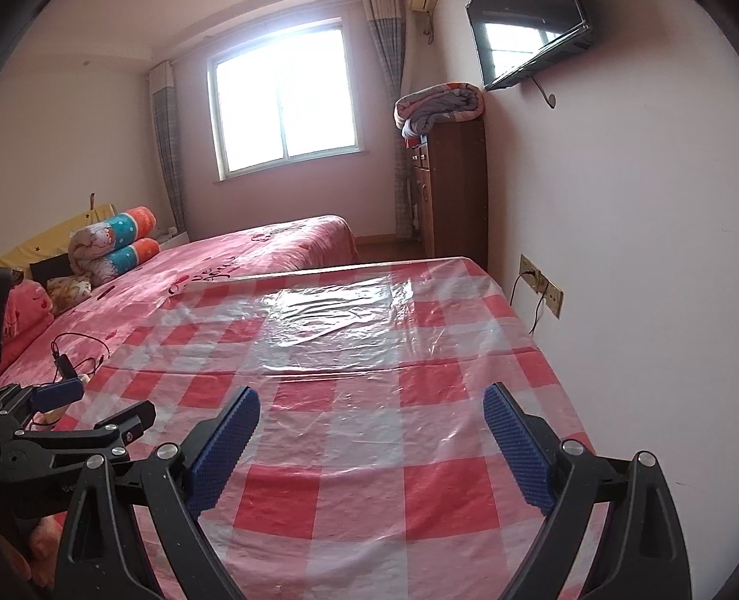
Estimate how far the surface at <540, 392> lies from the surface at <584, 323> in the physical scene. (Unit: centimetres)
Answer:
63 cm
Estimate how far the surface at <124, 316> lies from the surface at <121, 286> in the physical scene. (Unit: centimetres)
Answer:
56 cm
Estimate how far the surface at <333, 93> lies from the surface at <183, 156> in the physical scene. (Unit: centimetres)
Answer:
167 cm
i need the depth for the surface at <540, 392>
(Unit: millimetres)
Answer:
213 mm
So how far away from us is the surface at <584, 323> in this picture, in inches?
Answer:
26 in
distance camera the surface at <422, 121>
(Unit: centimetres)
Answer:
122 cm
